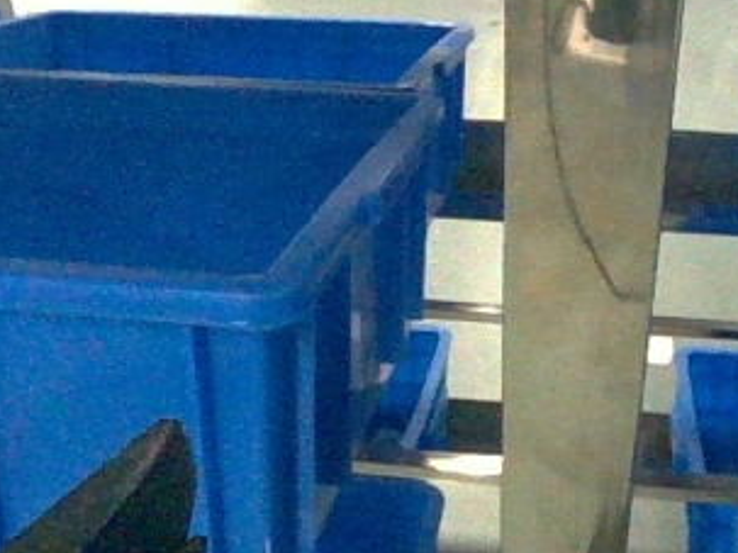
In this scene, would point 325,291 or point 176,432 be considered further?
point 325,291

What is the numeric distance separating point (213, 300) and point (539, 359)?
15.2cm

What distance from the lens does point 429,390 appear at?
2.843 feet

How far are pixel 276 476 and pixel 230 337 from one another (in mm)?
72

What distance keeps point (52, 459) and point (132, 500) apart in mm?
369

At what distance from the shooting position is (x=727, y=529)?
890 mm

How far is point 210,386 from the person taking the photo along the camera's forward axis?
1.330 ft

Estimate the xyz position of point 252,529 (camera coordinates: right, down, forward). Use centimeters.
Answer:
(-4.7, 10.6, 43.4)

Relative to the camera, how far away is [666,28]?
206 mm

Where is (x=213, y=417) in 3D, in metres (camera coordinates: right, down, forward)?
(-0.061, 0.056, 0.413)

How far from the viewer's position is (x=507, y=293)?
253mm

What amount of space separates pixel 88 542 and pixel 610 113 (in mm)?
164

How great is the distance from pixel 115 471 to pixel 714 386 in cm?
115.0

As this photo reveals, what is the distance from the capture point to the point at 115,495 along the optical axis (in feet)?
0.302

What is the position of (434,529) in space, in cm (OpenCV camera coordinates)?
(6.2, 23.3, 92.1)

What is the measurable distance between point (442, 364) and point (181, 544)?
82.3cm

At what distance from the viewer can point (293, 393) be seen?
0.427 meters

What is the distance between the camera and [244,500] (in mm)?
428

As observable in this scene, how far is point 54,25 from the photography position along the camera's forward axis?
43.35 inches
